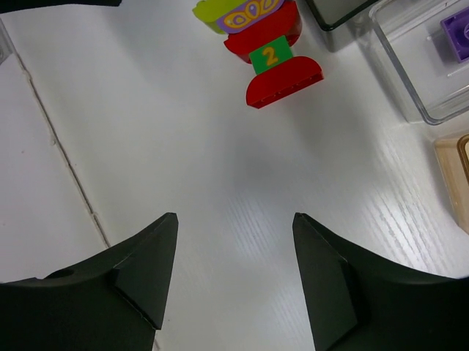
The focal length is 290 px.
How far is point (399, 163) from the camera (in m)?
0.231
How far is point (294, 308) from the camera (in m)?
0.276
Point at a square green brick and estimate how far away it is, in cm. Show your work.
Location: (274, 53)
Edges: (252, 64), (289, 45)
Size in pixels = √((289 − 252)² + (64 − 45)²) = 42 px
Physical size ≈ 3.1 cm
Depth = focal length × physical size ÷ size in pixels = 290 × 3.1 ÷ 42 = 21.4 cm
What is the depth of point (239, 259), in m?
0.289
